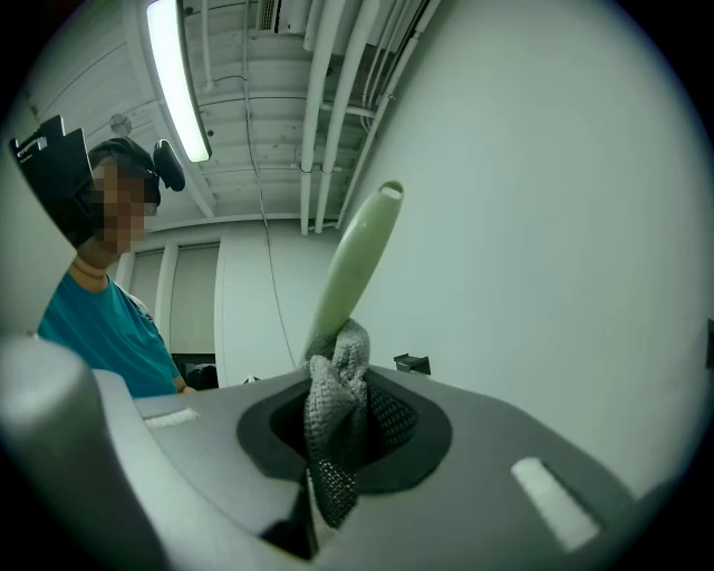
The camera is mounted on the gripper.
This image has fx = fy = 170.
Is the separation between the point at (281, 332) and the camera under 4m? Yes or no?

Yes.

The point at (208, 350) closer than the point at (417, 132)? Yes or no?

No.

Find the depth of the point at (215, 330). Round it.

1.44m.

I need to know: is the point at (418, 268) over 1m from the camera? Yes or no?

No.

